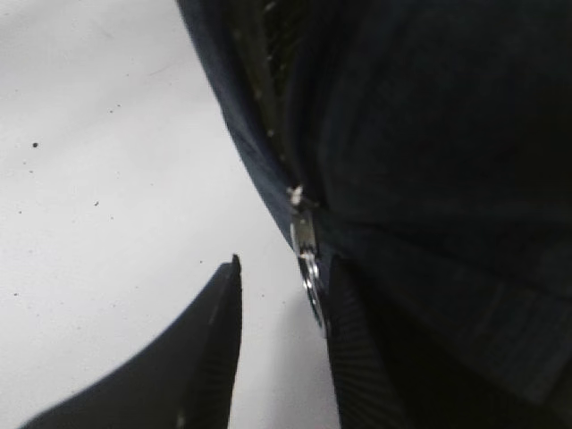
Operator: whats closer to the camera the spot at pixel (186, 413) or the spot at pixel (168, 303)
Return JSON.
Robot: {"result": "spot at pixel (186, 413)"}
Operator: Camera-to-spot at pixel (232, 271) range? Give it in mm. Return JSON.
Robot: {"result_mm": 112}
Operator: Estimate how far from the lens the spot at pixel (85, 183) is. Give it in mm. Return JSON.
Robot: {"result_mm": 224}
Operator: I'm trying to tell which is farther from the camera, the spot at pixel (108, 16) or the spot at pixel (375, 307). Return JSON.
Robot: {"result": "spot at pixel (108, 16)"}
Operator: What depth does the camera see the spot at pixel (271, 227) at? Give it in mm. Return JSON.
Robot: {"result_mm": 189}
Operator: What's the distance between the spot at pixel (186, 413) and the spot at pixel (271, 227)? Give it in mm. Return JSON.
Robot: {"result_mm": 131}
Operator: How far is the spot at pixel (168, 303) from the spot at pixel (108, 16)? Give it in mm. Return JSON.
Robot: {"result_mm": 249}
